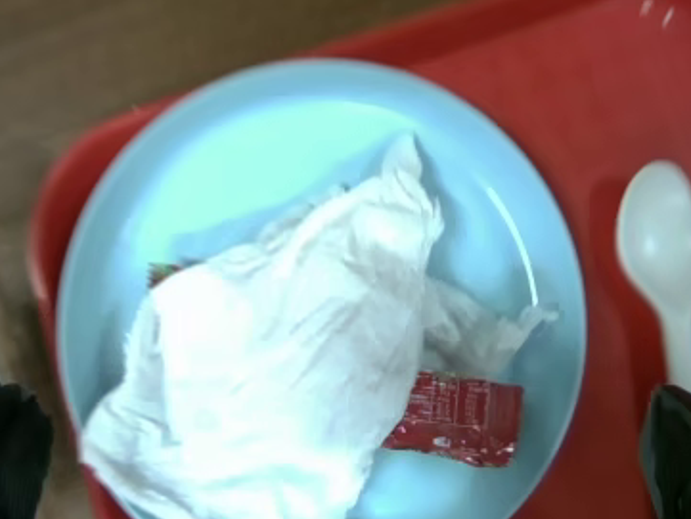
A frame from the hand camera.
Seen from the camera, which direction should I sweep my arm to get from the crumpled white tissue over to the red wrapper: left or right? right
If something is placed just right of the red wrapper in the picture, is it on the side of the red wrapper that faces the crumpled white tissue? no
